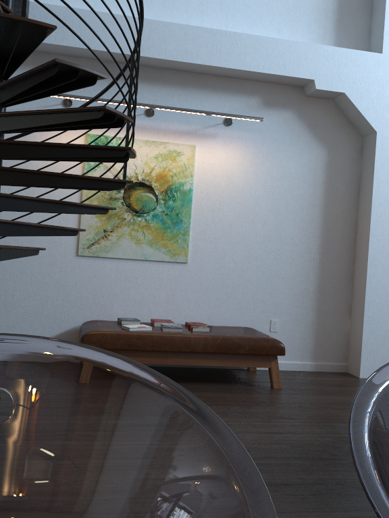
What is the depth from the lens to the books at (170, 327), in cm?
544.5
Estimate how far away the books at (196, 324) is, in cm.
583.7
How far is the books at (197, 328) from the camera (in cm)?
555.5
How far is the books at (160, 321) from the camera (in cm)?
576.7
